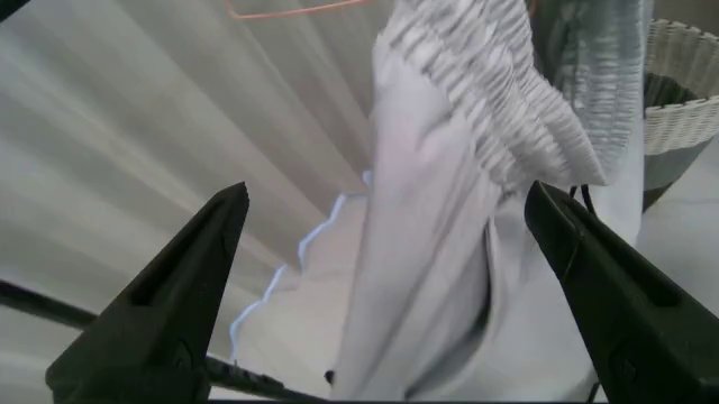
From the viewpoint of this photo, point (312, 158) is 54.0in away.
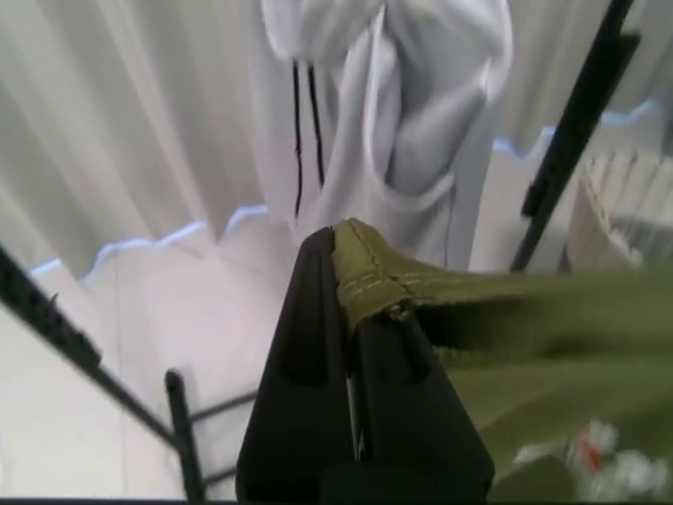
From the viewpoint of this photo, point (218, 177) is 49.0in away.
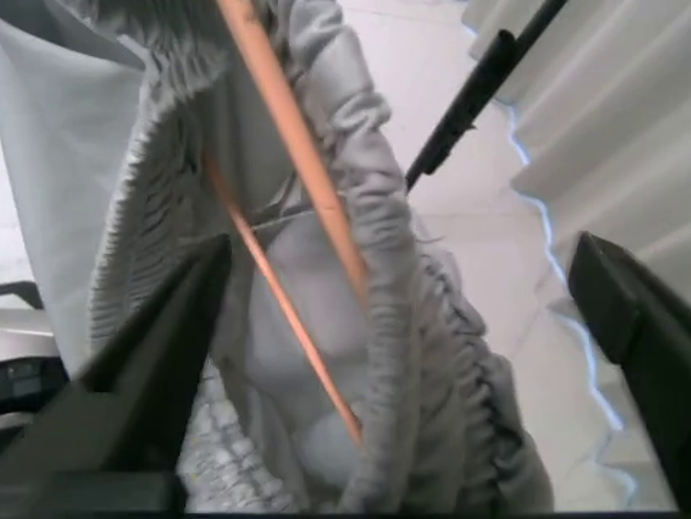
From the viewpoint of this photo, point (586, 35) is 49.3in away.
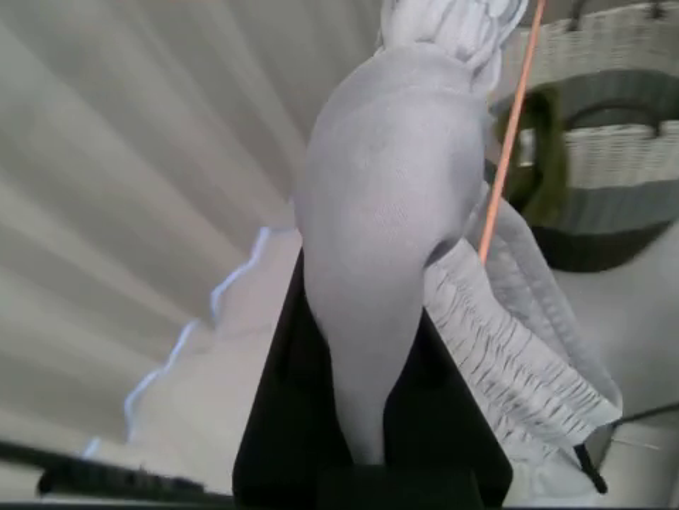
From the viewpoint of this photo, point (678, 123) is 29.2in away.
